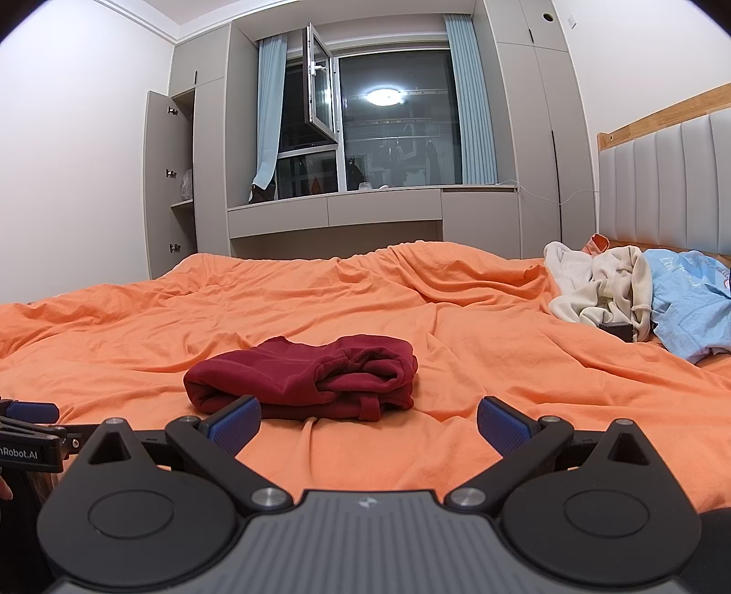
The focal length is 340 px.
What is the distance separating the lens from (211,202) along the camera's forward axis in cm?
202.7

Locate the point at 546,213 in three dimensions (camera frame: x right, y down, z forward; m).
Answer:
(1.055, -0.610, 1.768)

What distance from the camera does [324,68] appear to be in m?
2.102

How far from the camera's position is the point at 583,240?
176.0cm

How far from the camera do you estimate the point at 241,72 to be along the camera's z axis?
1.961 metres

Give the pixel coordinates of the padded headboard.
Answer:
[663,183]

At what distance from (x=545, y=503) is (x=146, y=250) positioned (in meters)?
2.461

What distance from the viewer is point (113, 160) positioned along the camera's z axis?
150.4 cm

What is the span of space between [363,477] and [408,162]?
2797 millimetres

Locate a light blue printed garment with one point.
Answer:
(685, 311)

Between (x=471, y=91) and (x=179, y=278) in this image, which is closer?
(x=179, y=278)

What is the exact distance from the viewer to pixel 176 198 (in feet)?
7.043

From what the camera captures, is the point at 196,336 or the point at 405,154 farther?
the point at 405,154

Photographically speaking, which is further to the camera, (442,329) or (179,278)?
(179,278)

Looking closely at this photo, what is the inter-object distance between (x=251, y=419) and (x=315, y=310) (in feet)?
2.593

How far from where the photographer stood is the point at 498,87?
68.19 inches

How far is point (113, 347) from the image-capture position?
0.651 meters

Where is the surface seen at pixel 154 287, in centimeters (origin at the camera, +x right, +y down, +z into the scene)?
(-84.1, -11.2, 113.5)

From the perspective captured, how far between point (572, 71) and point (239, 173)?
242.5 centimetres
